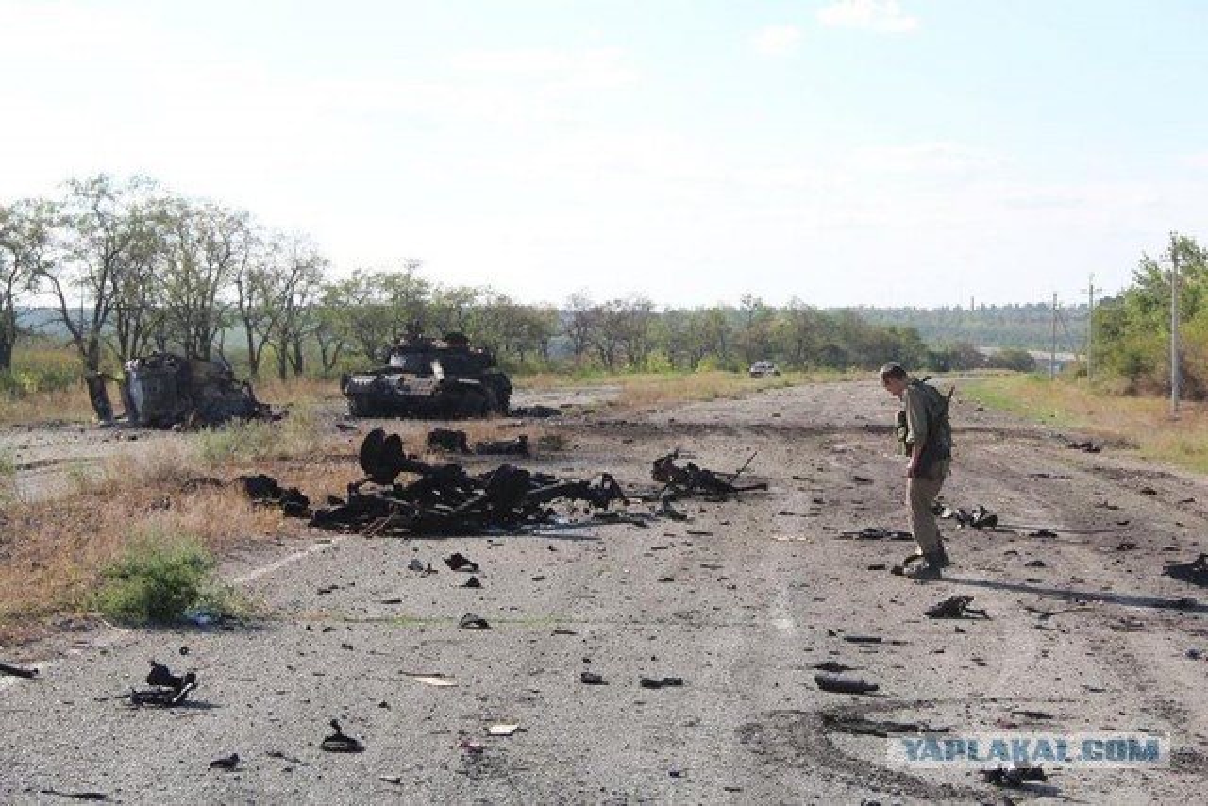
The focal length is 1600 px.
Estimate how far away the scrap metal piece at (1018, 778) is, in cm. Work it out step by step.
Endpoints: (982, 778), (1046, 776)
Real span ≈ 25.9 cm
Span in pixels = √((1046 − 982)² + (778 − 776)²) = 64 px
Depth = focal length × real span / span in pixels = 1600 × 25.9 / 64 = 647.5 cm
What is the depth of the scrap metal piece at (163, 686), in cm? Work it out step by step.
Endpoints: (131, 690), (194, 690)
Real span ≈ 29.6 cm
Span in pixels = 194 − 131 = 63 px
Depth = focal length × real span / span in pixels = 1600 × 29.6 / 63 = 751.7 cm
